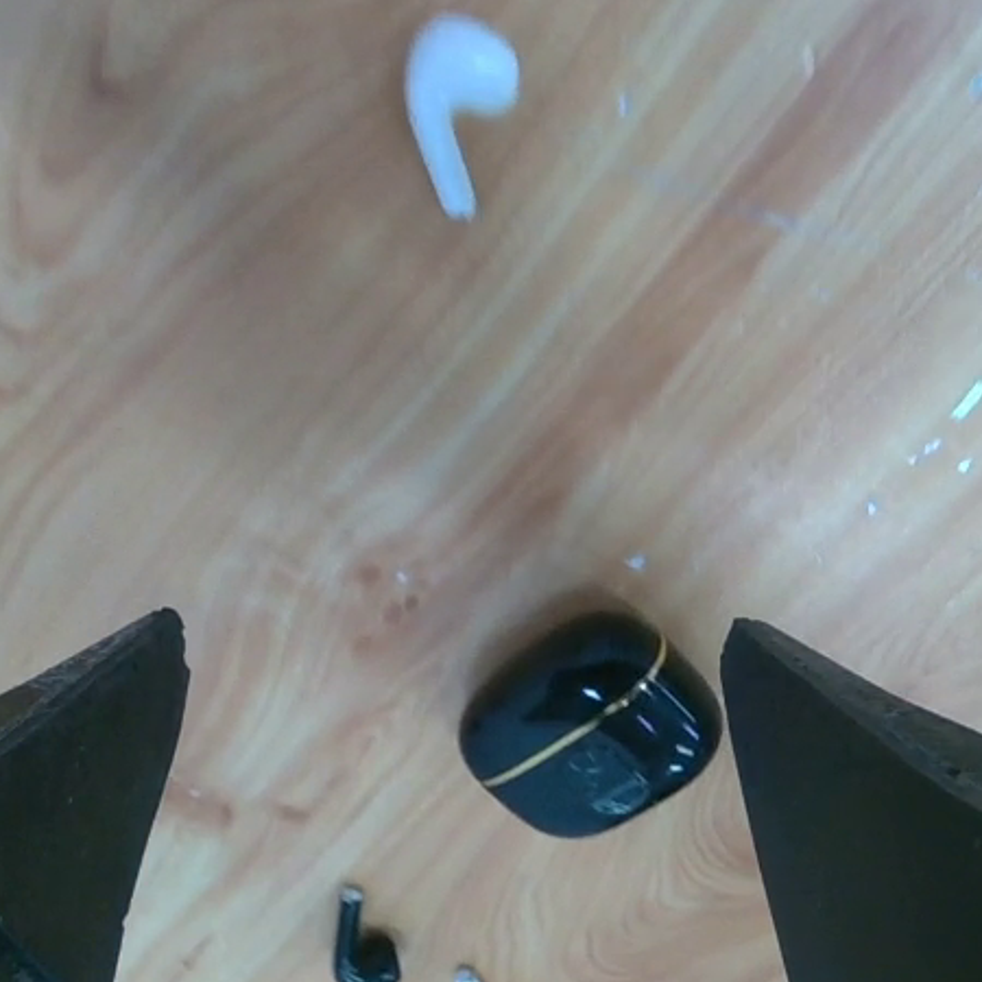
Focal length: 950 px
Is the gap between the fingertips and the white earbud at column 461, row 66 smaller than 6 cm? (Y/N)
N
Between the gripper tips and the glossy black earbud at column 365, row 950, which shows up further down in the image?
the glossy black earbud at column 365, row 950
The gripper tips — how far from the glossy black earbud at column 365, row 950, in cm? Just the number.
15.3
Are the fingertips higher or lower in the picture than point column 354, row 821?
higher
